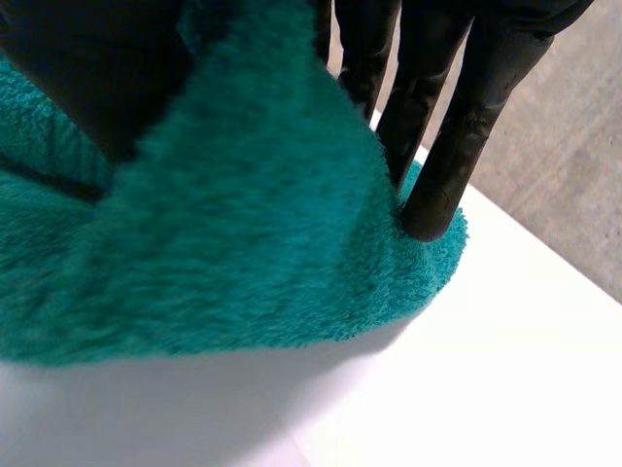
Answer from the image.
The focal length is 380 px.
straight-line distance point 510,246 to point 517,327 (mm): 187
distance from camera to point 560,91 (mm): 514
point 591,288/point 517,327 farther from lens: point 591,288
